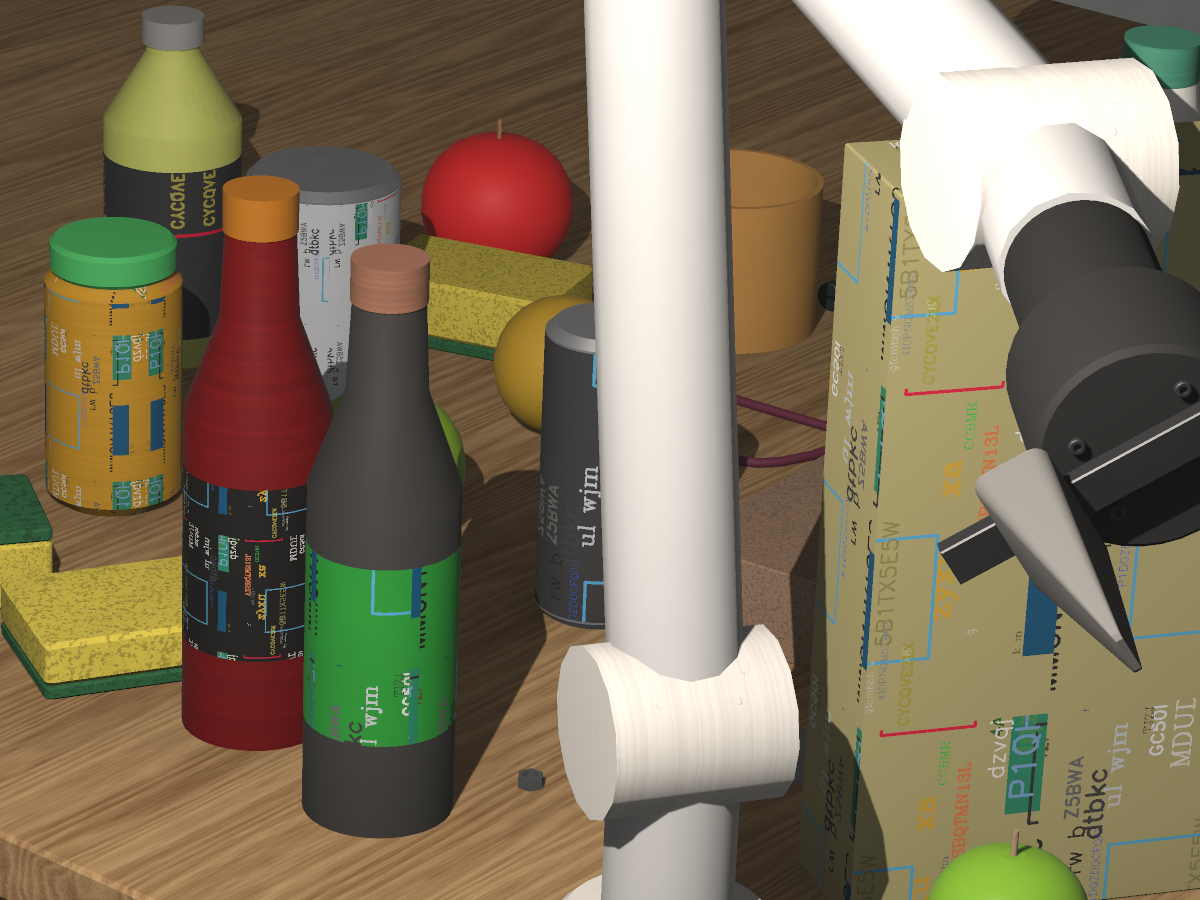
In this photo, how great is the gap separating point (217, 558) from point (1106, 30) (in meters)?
1.121

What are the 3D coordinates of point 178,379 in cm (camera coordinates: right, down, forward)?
(-19.0, -3.2, 202.4)

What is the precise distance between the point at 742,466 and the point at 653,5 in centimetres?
60.4

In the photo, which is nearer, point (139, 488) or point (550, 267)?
point (139, 488)

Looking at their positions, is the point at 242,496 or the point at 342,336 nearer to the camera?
the point at 242,496

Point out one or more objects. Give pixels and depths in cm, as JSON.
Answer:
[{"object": "nut", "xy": [530, 779], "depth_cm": 179.8}]

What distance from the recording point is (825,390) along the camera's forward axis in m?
2.206

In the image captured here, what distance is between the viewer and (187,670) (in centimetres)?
182.7

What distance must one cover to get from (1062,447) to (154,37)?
96.4 centimetres

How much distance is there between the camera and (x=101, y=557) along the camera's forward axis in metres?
1.990

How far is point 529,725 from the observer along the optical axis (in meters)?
1.854

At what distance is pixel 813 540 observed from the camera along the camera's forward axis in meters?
1.938

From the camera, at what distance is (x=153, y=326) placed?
1.997 m

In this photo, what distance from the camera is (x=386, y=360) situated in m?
1.696

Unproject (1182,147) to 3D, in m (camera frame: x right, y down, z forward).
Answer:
(0.214, -0.111, 1.651)

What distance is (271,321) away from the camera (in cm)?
176.6

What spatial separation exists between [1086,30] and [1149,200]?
136.3 cm

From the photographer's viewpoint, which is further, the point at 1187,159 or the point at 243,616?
the point at 243,616
